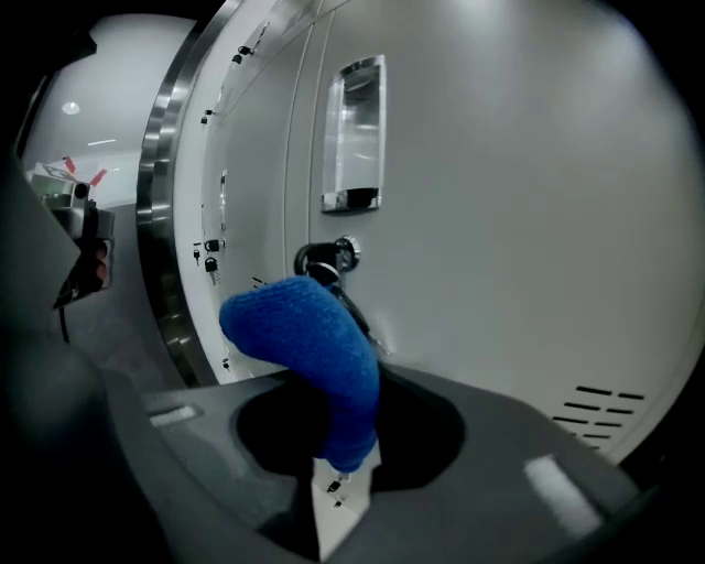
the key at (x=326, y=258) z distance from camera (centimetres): 10.1
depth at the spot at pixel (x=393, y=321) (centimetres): 9.3
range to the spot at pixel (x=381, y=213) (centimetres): 8.4
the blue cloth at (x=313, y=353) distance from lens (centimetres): 7.0
